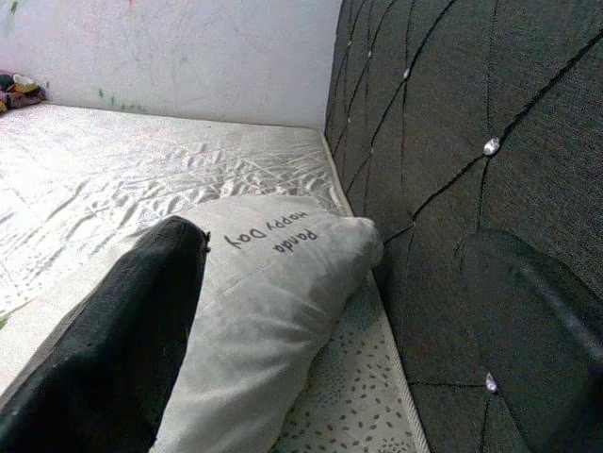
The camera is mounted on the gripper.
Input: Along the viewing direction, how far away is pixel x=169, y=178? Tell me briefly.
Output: Somewhere near 98.0 cm.
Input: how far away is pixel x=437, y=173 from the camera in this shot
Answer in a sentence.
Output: The depth is 48.0 cm.
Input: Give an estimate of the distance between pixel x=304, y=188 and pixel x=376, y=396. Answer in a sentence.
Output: I get 59.9 cm.
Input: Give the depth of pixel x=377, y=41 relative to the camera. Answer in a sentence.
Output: It's 78.4 cm away.
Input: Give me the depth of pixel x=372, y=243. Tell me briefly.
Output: About 61.3 cm from the camera.
